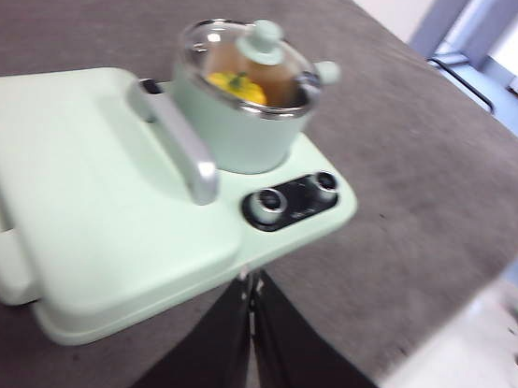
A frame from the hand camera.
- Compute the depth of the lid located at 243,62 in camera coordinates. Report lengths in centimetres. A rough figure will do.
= 44
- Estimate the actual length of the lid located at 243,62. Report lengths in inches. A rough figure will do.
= 6
